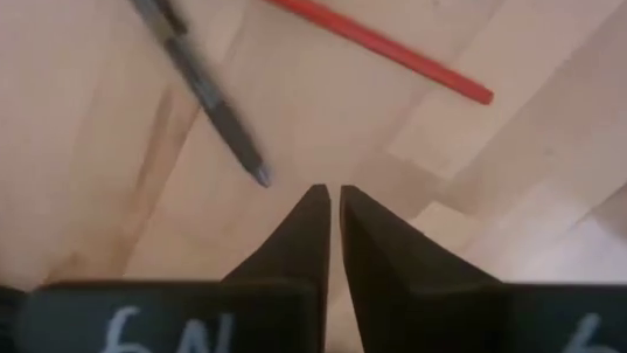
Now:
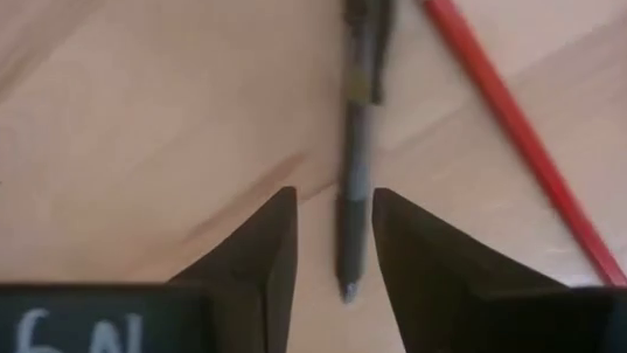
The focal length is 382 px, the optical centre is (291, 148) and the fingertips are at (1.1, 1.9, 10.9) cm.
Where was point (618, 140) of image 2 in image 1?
out of view
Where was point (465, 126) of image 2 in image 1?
[262, 19]
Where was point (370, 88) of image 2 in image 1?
[171, 26]
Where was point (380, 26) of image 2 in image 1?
out of view
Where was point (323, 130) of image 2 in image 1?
[166, 69]
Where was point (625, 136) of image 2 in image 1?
out of view
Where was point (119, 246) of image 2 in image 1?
[100, 210]
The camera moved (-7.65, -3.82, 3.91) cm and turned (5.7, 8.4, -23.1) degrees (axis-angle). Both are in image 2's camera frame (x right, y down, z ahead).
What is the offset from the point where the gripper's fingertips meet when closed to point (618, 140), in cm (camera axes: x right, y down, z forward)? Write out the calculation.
In image 1: out of view, so can't triangulate
Depth: about 12.9 cm
Right of the camera: about 11.2 cm
Down from the camera: about -0.3 cm
Offset = (right, down, depth) - fingertips = (11.2, -0.3, 12.9) - (1.1, 1.9, 10.9) = (10.1, -2.2, 2.0) cm
Between the fingers? no
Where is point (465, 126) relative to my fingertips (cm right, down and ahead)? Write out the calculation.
In image 1: (262, 19)
Lens distortion: small
With the camera's turn undone = (262, 19) rotated by (-5.7, -8.4, 23.1) degrees = (253, 46)
Disparity in x = 253 - 465 = -212 px
Pixels from centre = 253 - 291 = -38 px
Depth = (focal length * move right - pixels from centre * move ahead) / disparity = (382 * (-7.65) - (-38) * 3.91) / (-212) = (-2922.3 - (-148.58)) / (-212) = -2773.72 / (-212) = 13.1 cm
Right of the camera = (x - centre x) * depth / focal length = (465 - 291) * 13.1 / 382 = 6.0 cm
Down from the camera = (y - centre y) * depth / focal length = (126 - 148) * 13.1 / 382 = -0.8 cm
Offset = (right, down, depth) - fingertips = (6.0, -0.8, 13.1) - (1.1, 1.9, 10.9) = (4.9, -2.7, 2.2) cm
Between the fingers? no
